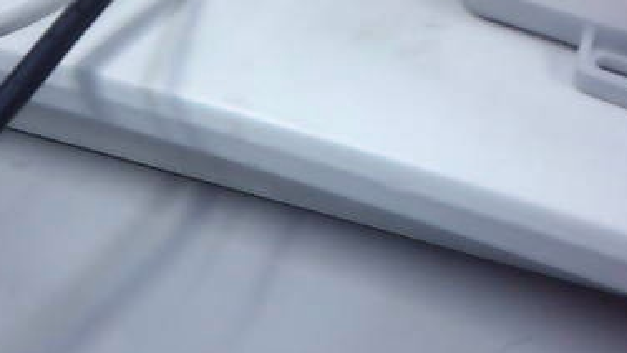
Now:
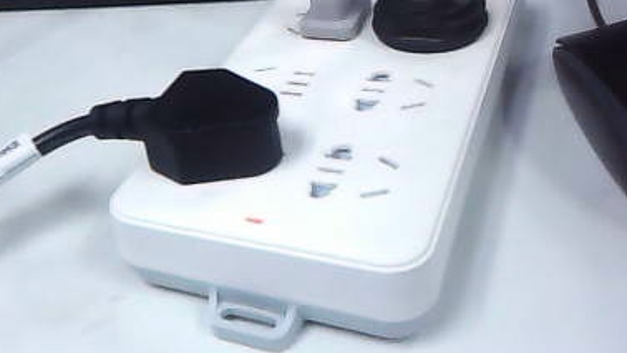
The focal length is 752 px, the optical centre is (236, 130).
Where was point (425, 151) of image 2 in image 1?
out of view
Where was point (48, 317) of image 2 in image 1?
[347, 31]
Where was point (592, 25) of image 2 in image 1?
out of view
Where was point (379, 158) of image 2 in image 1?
out of view
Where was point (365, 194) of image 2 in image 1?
out of view
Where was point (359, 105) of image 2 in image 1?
out of view
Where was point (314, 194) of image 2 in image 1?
out of view
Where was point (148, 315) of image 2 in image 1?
[479, 51]
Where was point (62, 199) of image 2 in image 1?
out of view
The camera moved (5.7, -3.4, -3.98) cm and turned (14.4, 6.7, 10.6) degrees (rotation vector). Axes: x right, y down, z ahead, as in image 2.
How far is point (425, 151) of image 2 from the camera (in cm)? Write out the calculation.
Match in image 1: out of view, so can't triangulate
Estimated depth ≈ 20.5 cm
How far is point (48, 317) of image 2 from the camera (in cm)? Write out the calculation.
Match in image 1: (347, 31)
Lens distortion: small
Without the rotation = (347, 31) rotated by (-14.4, -6.7, -10.6) degrees = (256, 210)
Shift in x = 256 - 48 = 208 px
Pixels from centre = 256 - 236 = 20 px
Depth = (focal length × move right - pixels from centre × move ahead) / shift = (752 × 5.7 - 20 × (-3.98)) / 208 = (4286.4 - (-79.6)) / 208 = 4366 / 208 = 21.0 cm
